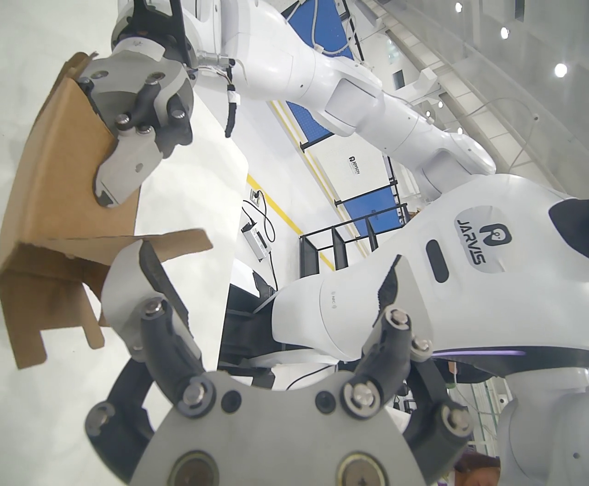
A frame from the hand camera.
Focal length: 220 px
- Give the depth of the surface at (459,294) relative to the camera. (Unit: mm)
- approximately 287 millimeters
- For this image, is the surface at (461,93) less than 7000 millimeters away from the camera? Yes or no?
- yes
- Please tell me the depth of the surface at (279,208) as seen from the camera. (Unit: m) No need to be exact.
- approximately 2.17 meters
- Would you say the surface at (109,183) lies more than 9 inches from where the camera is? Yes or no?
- no
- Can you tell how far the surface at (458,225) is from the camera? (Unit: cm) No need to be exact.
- approximately 31 centimeters
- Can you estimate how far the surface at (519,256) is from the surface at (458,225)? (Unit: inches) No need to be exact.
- approximately 3 inches
